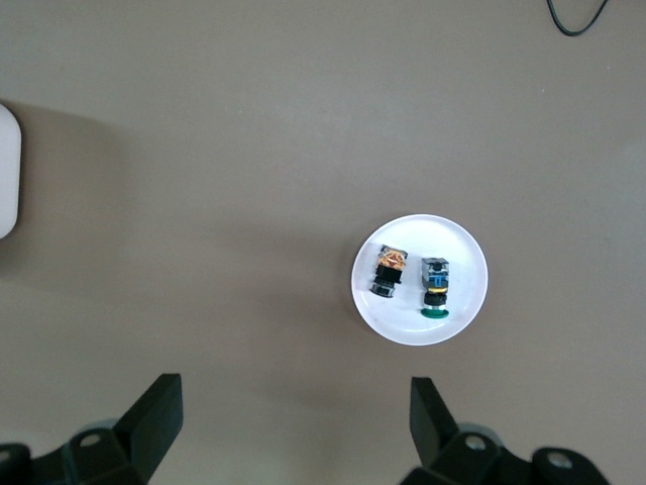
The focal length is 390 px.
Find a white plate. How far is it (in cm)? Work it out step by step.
Location: (422, 234)
Opposite edges: (351, 279), (487, 279)
Size in the image = 487 − 351 = 136 px
True size ≈ 18.6 cm
Distance = focal length × true size / size in the image = 390 × 18.6 / 136 = 53.3 cm
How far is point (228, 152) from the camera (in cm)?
53.5
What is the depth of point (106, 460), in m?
0.099
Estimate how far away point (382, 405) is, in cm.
58.7
